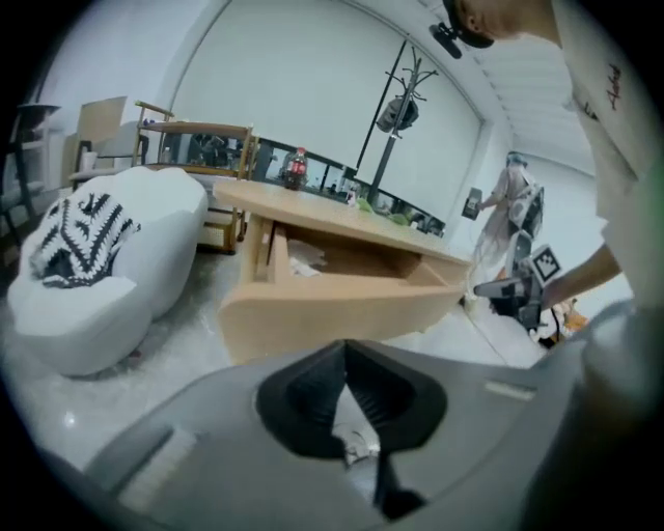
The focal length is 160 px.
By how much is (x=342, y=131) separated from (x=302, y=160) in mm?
1004

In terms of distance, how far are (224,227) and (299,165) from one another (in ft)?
1.82

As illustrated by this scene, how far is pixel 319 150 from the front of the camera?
1138 mm

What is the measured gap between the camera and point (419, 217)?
2.24m

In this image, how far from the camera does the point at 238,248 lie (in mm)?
883

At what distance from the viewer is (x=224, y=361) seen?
1.143 ft

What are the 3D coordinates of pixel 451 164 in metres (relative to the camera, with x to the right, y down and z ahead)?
(1.485, -1.313, 1.628)

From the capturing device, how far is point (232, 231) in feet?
2.46

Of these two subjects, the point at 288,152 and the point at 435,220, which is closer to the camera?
the point at 288,152

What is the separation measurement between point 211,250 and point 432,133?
7.702 feet

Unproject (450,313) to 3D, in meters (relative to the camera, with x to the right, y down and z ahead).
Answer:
(0.853, 0.399, 1.037)

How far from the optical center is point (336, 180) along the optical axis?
173.2cm

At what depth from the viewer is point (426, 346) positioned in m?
0.66

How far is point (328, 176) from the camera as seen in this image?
174.6cm

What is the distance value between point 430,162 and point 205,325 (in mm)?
2326

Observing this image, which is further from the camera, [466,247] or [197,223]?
[466,247]

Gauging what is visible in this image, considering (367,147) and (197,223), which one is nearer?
(197,223)
